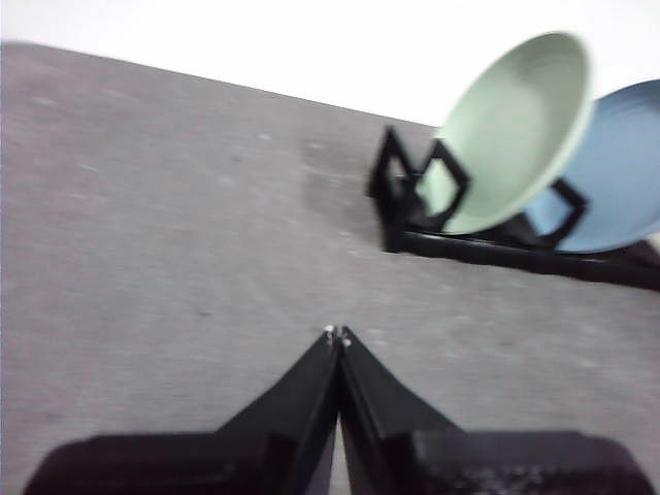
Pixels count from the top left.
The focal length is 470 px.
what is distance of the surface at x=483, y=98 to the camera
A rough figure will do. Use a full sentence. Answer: In camera coordinates, the surface at x=483, y=98 has a depth of 19 in.
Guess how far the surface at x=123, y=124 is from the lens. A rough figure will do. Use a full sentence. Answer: From the viewpoint of this photo, the surface at x=123, y=124 is 19 in away.
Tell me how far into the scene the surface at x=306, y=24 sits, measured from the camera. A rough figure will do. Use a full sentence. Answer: Along the camera's viewing axis, the surface at x=306, y=24 is 26 in out.
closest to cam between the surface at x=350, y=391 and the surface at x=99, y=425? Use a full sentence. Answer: Of the two, the surface at x=350, y=391 and the surface at x=99, y=425, the one nearest the camera is the surface at x=350, y=391.
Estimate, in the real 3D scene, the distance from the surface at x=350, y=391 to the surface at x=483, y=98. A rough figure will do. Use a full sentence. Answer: distance from the surface at x=350, y=391 to the surface at x=483, y=98 is roughly 18 in
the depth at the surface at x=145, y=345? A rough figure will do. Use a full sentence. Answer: Along the camera's viewing axis, the surface at x=145, y=345 is 10 in out.
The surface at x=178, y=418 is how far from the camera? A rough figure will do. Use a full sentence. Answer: In this image, the depth of the surface at x=178, y=418 is roughly 9 in.
